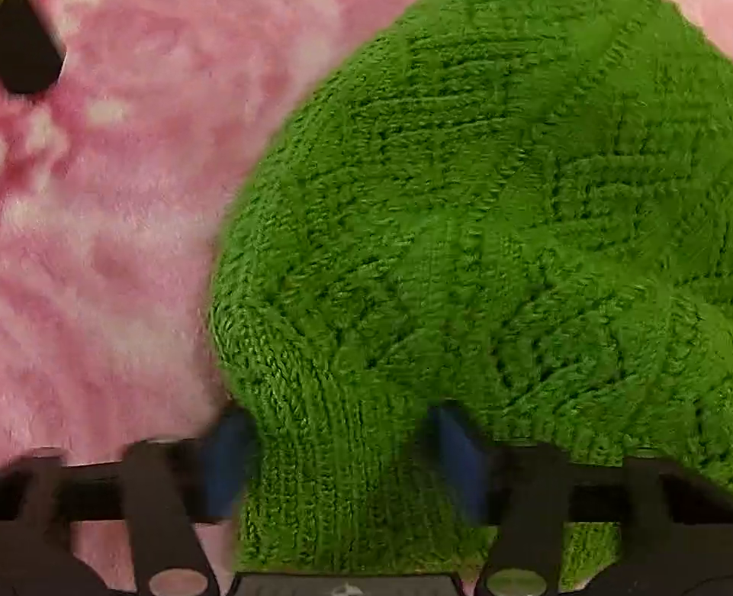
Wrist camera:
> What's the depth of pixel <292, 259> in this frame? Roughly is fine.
~15 cm
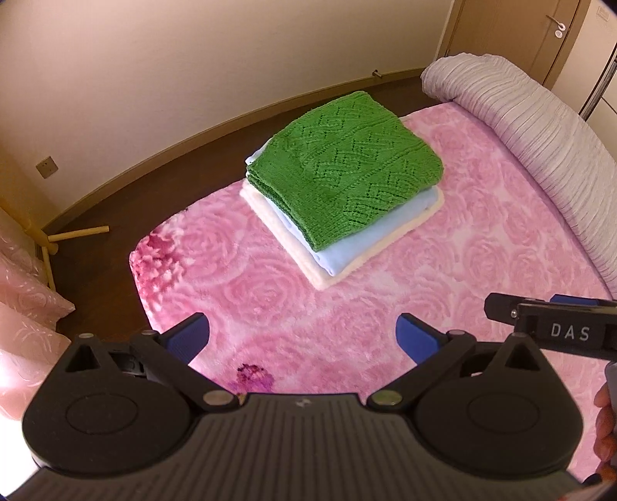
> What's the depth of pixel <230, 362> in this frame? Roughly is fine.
~37 cm
